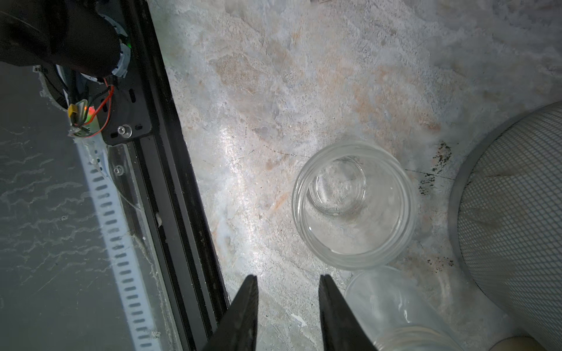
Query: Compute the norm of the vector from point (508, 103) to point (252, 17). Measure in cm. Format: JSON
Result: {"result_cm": 29.0}
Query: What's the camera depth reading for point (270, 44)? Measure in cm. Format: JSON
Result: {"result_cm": 22.9}
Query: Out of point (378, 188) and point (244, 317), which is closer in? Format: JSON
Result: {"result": "point (244, 317)"}
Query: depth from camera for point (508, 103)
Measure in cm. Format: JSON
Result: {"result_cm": 20.4}
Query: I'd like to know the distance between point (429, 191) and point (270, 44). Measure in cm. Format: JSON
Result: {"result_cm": 23.9}
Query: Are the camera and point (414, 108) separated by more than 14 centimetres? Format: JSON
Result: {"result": true}
